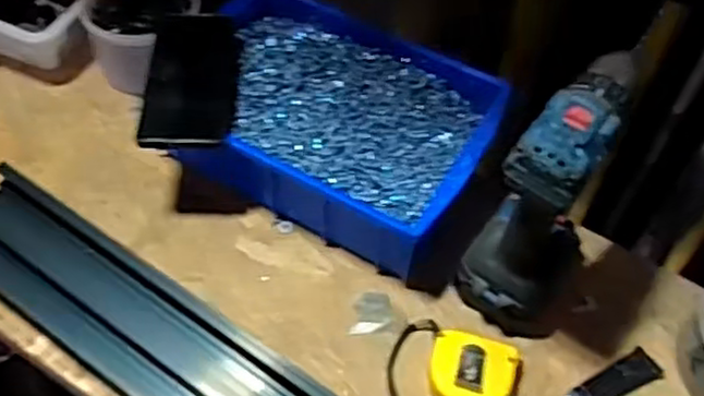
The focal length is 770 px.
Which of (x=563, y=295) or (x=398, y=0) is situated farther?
(x=398, y=0)

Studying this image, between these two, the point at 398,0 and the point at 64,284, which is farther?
the point at 398,0

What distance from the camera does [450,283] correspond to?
68.7 cm

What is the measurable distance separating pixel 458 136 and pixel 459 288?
0.140 m

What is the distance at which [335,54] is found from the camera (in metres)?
0.768

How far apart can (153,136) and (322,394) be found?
252 mm

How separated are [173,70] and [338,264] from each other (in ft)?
0.746

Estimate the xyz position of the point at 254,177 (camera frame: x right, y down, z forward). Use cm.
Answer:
(-9.1, -2.0, 72.0)

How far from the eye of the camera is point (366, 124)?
72.9cm

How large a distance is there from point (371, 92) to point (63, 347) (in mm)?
355

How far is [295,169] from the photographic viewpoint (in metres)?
0.665

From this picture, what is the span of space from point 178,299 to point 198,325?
3.0cm

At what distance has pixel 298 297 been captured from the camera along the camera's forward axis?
2.244 feet

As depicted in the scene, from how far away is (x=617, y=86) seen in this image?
21.51 inches

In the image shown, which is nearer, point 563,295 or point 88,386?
point 88,386

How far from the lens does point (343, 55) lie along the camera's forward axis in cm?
76.7

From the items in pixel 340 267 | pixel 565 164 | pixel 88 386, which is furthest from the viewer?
pixel 340 267

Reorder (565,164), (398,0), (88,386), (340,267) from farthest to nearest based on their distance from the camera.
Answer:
(398,0) → (340,267) → (88,386) → (565,164)

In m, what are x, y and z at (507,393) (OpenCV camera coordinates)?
(0.121, 0.151, 0.622)

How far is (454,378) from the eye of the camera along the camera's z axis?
618mm

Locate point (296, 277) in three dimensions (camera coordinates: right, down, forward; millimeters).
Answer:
(-49, 69, 694)

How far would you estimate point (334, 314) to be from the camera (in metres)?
0.675

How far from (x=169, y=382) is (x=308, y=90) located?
293 millimetres
